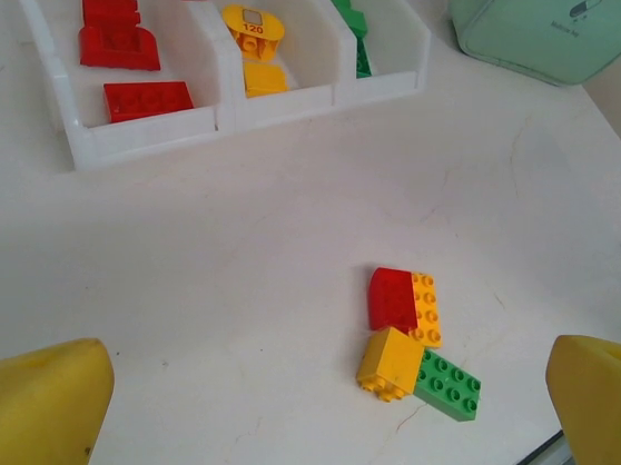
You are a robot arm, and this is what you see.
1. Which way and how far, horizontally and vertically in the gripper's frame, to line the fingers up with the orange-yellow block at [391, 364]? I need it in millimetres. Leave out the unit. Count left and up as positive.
-47, -171
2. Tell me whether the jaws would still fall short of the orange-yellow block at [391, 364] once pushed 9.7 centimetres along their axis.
Yes
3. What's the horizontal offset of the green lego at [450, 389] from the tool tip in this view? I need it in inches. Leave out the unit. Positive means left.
-3.8
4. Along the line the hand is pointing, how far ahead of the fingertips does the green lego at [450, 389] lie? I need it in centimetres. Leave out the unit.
16.7
